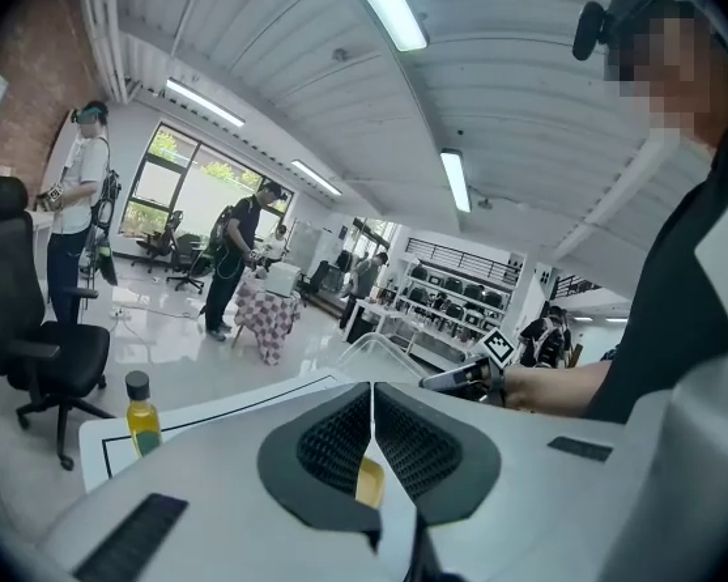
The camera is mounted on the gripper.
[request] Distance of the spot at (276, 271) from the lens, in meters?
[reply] approximately 1.85 m
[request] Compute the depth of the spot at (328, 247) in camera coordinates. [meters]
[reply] approximately 5.63 m
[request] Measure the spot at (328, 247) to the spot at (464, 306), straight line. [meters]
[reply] approximately 3.94 m
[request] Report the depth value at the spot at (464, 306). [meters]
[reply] approximately 3.63 m
